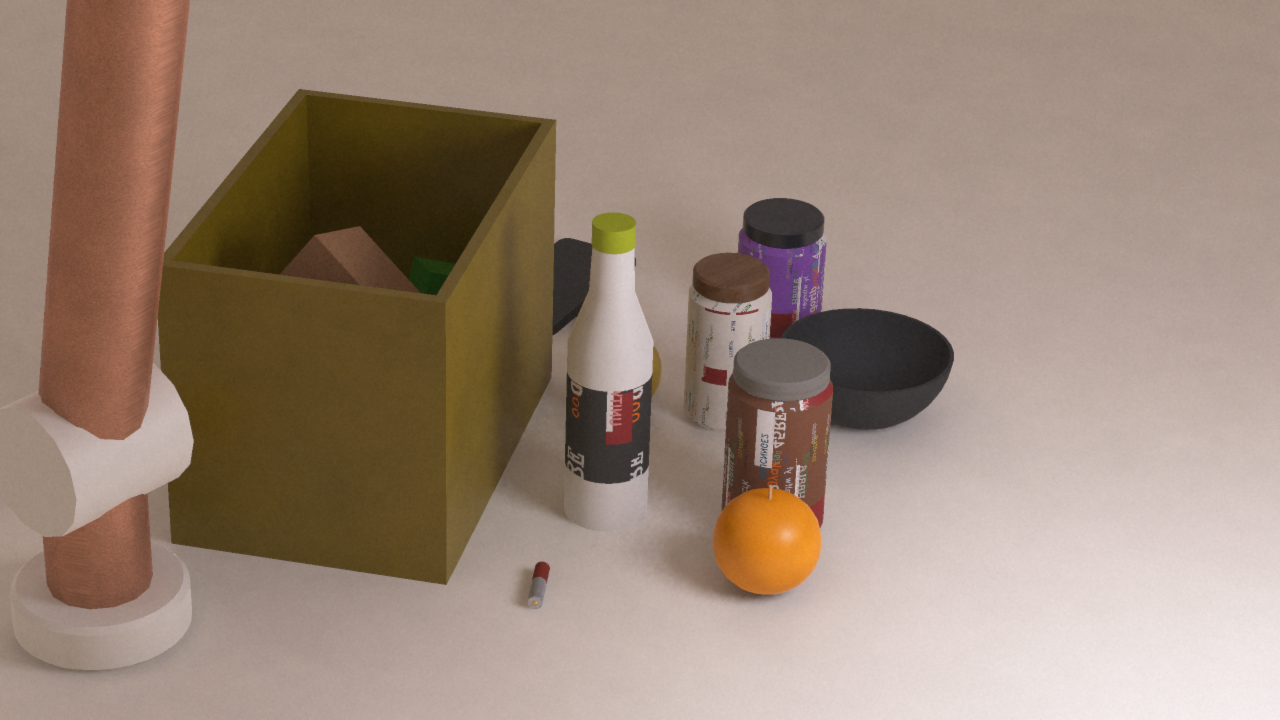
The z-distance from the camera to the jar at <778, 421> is 1.91 metres.
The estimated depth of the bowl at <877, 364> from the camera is 2.17 metres.
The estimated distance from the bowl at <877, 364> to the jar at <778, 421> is 0.28 metres.
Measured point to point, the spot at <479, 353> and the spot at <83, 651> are 0.34 metres apart.
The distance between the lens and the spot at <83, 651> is 1.80 metres.
